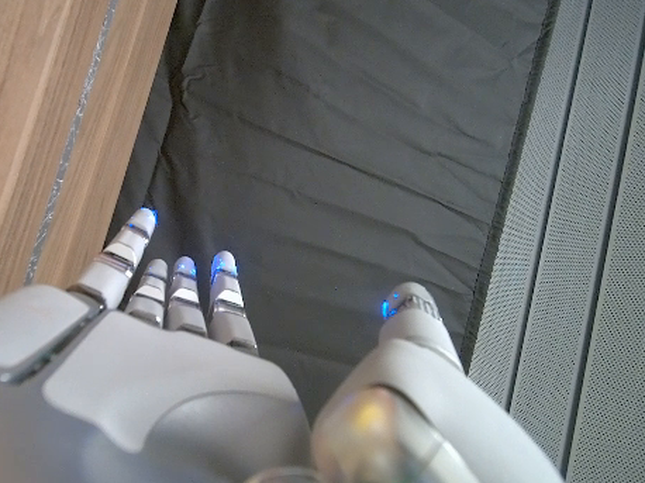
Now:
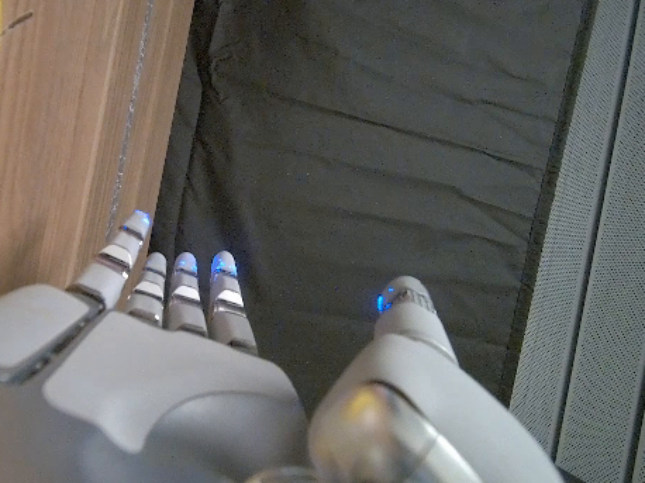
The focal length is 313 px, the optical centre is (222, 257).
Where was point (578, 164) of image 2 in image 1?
[520, 222]
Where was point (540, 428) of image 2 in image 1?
hidden
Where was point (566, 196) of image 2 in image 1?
[509, 250]
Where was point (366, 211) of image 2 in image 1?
[326, 247]
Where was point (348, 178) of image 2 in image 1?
[311, 211]
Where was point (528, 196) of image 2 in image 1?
[475, 248]
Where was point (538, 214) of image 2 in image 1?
[483, 266]
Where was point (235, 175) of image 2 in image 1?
[199, 195]
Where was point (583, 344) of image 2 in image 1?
[519, 391]
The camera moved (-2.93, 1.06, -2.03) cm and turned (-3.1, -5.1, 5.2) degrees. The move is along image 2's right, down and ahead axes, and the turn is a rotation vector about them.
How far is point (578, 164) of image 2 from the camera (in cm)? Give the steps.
Same point in image 1: (520, 222)
Lens distortion: small, but non-square pixels can throw off triangulation
Depth by eye ≈ 111.6 cm
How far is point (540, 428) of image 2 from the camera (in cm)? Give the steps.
Same point in image 1: hidden, so can't triangulate
Depth by eye ≈ 114.4 cm
